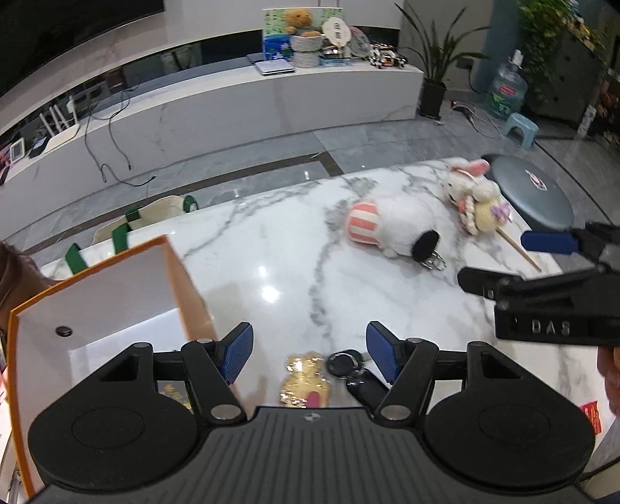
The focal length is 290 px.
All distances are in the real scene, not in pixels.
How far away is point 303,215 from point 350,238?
0.249 ft

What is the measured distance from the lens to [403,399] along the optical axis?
0.210 ft

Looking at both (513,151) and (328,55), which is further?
(513,151)

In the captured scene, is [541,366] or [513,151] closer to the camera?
[541,366]

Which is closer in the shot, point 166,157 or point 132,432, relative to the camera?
point 132,432

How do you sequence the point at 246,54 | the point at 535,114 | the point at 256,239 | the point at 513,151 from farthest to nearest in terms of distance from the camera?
1. the point at 535,114
2. the point at 513,151
3. the point at 246,54
4. the point at 256,239

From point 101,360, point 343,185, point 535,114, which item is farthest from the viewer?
point 535,114

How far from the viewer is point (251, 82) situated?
3.329 feet

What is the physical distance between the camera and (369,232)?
0.339 metres

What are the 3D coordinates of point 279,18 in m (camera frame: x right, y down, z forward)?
(-0.143, -1.096, 0.979)

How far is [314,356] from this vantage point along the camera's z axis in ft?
0.935

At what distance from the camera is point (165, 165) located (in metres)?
1.148

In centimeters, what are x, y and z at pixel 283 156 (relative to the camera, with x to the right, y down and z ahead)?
(-12.0, -43.6, 117.8)

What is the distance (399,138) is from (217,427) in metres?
1.464

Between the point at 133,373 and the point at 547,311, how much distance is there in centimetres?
17.0

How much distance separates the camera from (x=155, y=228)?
39.4 centimetres

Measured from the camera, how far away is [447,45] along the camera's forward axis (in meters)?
1.108

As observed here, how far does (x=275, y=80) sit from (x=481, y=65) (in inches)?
62.65

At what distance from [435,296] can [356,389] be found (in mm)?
155

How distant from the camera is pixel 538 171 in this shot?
1.704ft

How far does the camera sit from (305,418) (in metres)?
0.057

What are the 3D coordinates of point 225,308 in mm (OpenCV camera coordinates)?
(-99, 57, 320)

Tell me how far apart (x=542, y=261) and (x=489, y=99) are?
1.973 metres
